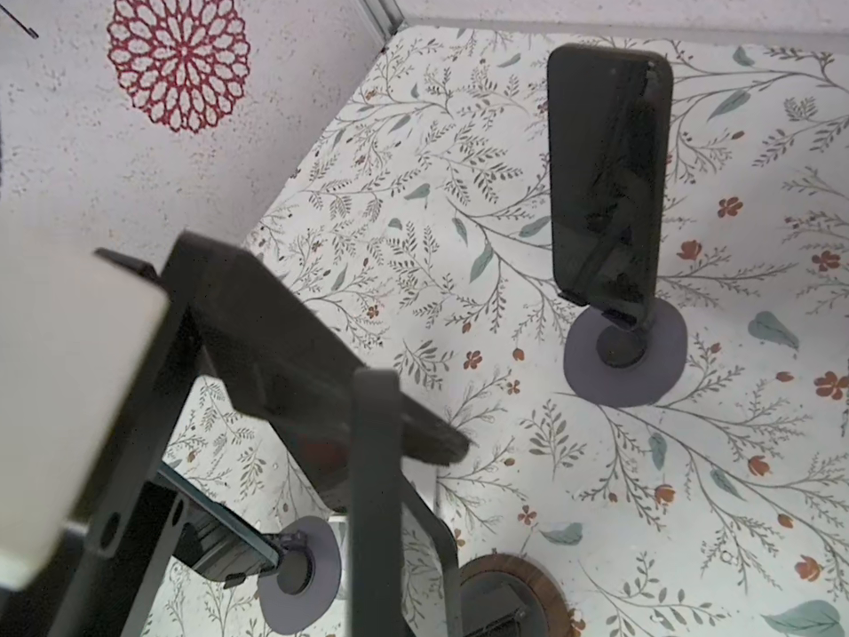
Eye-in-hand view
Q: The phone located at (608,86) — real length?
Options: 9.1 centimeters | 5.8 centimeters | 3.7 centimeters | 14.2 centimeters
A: 14.2 centimeters
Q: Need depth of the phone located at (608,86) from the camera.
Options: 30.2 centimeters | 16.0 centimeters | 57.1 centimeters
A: 30.2 centimeters
